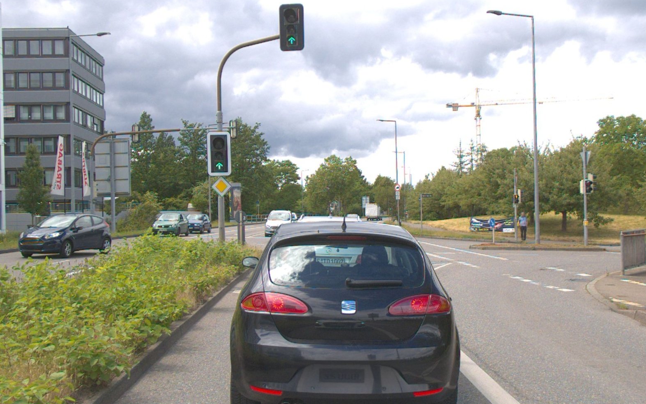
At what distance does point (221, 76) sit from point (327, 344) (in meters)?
14.8

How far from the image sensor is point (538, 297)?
12742 mm

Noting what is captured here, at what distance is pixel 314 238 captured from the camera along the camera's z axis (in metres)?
4.98

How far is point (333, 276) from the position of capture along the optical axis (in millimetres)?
5150

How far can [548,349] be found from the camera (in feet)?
25.3

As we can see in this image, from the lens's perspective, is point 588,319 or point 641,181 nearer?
point 588,319

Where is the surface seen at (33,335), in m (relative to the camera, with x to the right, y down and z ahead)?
(-2.53, 1.12, 5.81)

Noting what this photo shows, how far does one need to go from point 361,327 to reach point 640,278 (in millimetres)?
13273

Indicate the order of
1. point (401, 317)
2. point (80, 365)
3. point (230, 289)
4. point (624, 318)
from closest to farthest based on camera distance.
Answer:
point (401, 317), point (80, 365), point (624, 318), point (230, 289)

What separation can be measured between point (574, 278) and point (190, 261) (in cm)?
952

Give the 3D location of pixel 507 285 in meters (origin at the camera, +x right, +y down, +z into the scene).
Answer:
(4.17, 1.79, 14.98)

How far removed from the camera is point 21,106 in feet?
236

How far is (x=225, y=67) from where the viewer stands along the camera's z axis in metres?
18.4

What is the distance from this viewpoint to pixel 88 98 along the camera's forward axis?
256 ft

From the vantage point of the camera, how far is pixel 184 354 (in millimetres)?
7226

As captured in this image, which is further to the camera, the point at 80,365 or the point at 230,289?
the point at 230,289

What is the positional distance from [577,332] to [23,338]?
6.77 metres

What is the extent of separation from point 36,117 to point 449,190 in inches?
1864

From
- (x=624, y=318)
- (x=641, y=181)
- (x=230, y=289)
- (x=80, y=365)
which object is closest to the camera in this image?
(x=80, y=365)

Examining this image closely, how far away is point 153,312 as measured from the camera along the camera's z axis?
6.50m

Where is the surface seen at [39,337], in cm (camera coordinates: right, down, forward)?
(-254, 116, 594)

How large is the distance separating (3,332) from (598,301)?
392 inches

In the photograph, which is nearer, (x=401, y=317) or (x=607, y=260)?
(x=401, y=317)
